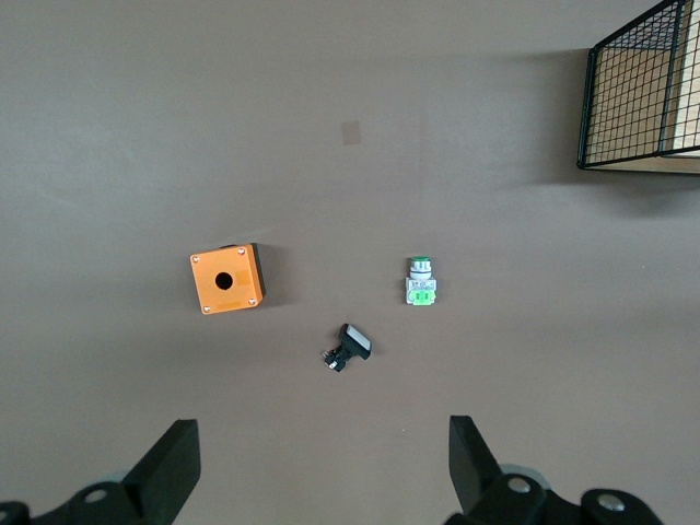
| sensor-to-green cap seen at 421,284 distance (centimeters) | 56.7 |
| camera depth of the orange box seen at 225,278 (centimeters) | 53.4 |
| est. distance the green cap seen at 421,284 to the point at 312,207 (centimeters) | 18.1 |
| distance from camera to the point at 580,377 (centimeters) | 62.3 |
| camera depth of the point at 312,207 (centimeters) | 57.5 |
| viewer distance to the point at 627,223 (centimeters) | 59.1 |
| closest between the point at 198,109 and the point at 648,451 | point at 198,109 |
